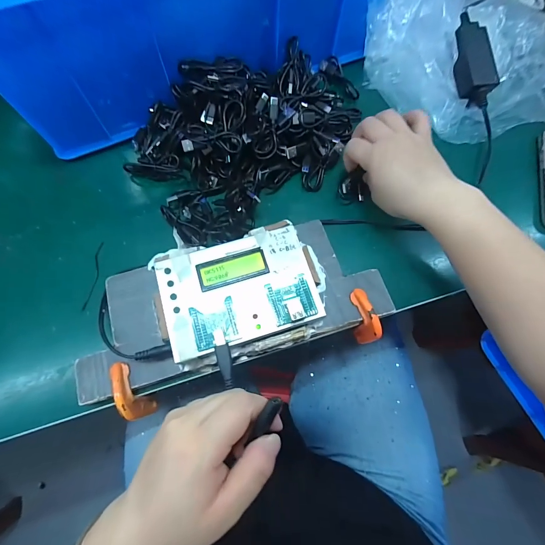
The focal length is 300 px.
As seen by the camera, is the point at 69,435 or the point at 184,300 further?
the point at 69,435

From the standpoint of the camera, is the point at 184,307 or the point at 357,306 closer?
the point at 184,307

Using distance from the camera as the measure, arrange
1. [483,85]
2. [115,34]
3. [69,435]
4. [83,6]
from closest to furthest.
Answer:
[83,6] < [115,34] < [483,85] < [69,435]

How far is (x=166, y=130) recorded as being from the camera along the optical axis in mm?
363

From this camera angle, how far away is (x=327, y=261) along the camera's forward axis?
325 mm

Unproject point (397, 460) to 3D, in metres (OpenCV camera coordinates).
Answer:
(0.160, 0.240, 0.386)

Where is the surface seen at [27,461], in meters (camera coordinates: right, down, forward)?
(-0.703, 0.540, 0.865)

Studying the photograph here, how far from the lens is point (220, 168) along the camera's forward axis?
0.374 meters

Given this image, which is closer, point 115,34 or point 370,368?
point 115,34

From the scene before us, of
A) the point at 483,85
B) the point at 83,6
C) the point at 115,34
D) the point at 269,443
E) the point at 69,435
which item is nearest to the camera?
the point at 269,443

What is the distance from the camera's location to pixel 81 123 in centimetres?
34.5

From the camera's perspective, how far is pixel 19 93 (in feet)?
0.964

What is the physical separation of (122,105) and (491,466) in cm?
122.7

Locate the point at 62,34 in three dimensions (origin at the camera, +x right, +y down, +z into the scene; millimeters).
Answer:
(-191, -217, 275)

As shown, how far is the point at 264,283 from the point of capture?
28.6 centimetres

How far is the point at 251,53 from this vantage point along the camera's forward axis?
0.367 metres

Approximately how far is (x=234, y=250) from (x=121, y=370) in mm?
151

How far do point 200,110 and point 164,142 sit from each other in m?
0.060

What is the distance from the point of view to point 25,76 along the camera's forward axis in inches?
11.19

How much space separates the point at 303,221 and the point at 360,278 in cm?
8.7

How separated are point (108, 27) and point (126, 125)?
0.101m

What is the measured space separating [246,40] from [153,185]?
202mm

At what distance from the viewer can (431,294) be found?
33.0 centimetres
